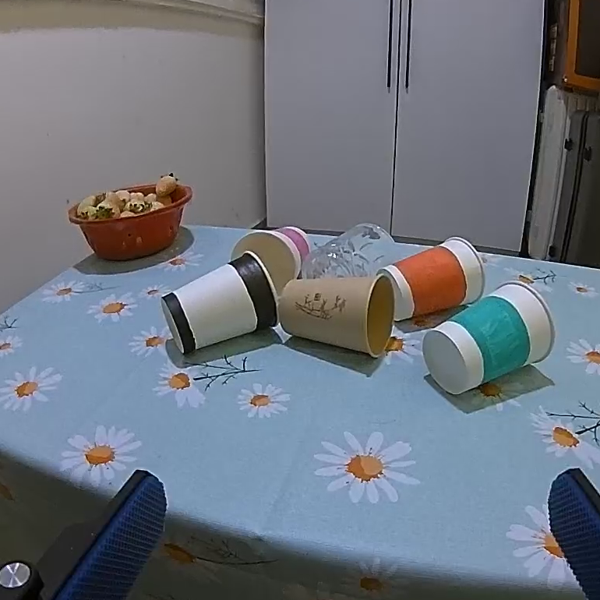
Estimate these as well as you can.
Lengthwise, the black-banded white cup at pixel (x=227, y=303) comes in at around 10 centimeters.
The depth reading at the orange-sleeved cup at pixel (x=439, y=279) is 45 centimeters.
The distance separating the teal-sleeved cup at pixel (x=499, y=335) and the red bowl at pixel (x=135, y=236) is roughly 48 centimeters.
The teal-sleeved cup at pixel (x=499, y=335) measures 6 centimeters across.
